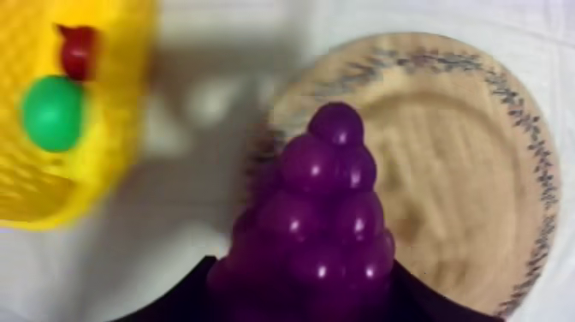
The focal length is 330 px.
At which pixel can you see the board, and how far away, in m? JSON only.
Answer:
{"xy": [463, 188], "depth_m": 0.258}

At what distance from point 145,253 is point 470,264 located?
1.035 ft

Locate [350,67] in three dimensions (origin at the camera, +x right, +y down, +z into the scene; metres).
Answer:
(0.052, -0.080, 0.264)

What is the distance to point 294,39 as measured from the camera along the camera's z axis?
0.269 meters

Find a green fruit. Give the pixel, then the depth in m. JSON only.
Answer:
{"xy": [53, 110], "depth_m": 0.233}

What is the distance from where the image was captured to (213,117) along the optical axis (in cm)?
28.4

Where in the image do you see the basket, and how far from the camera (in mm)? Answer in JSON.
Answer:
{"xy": [43, 201], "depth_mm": 225}

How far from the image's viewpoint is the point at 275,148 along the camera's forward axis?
280mm

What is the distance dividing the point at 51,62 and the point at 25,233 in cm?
21.1

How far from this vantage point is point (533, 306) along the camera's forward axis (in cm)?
27.6

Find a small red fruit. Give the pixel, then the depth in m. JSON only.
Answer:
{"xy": [77, 50], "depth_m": 0.244}

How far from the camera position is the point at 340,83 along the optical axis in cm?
26.7

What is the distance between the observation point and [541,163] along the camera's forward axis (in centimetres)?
25.0

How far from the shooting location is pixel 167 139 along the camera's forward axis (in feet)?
0.948

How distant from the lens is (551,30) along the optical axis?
242mm

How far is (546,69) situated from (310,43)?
245 millimetres

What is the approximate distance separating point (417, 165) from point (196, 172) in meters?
0.193

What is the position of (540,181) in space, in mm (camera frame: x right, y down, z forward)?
(245, 17, 251)
